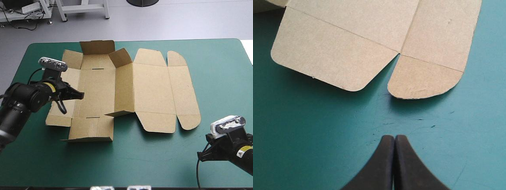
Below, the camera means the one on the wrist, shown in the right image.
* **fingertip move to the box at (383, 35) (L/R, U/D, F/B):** 1.4 cm left / 4.1 cm up / 24.0 cm forward.
